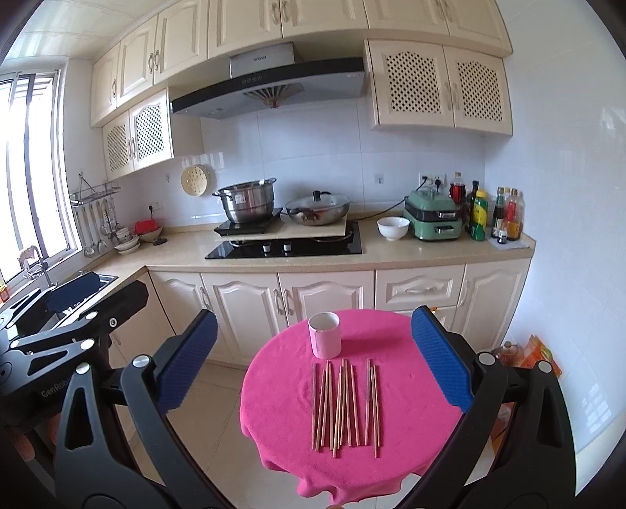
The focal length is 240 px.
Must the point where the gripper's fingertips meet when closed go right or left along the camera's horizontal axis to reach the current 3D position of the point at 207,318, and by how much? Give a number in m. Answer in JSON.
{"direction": "left", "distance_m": 0.051}

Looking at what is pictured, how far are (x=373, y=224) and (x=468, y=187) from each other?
69.4 centimetres

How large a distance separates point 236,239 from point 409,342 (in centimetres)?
88.3

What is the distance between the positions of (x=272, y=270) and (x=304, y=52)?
3.517 ft

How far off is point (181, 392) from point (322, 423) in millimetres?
474

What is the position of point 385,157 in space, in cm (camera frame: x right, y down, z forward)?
(40.8, -48.8, 130.2)

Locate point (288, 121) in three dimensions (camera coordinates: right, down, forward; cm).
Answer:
(-15.8, -71.0, 129.9)

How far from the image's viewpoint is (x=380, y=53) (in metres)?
0.820

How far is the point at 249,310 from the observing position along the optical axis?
1115mm

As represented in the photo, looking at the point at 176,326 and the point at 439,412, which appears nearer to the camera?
the point at 439,412

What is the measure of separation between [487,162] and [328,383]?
148.3 centimetres

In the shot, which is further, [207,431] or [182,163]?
[182,163]

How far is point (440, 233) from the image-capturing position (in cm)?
96.4

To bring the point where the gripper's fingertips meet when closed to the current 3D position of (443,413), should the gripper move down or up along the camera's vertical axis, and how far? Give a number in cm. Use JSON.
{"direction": "down", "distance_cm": 34.2}

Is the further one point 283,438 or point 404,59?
point 404,59

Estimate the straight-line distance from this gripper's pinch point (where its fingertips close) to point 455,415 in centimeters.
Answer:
51.7

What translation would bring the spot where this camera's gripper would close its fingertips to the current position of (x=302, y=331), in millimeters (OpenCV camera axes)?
(-39, 243, 586)

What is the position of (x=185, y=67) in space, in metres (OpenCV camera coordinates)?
(-0.644, -0.863, 0.835)

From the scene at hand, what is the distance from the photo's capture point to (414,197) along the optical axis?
111.8cm

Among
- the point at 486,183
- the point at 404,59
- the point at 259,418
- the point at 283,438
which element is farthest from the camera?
the point at 486,183

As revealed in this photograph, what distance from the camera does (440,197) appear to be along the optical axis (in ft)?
3.406

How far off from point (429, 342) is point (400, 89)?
1.125 m

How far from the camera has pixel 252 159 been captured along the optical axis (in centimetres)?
141.3

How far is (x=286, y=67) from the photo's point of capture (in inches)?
30.02

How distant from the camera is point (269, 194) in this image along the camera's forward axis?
47.44 inches

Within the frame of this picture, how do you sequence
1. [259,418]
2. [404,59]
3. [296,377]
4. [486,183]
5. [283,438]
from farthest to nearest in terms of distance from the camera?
[486,183], [404,59], [296,377], [259,418], [283,438]

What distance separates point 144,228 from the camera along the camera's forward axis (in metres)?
1.476
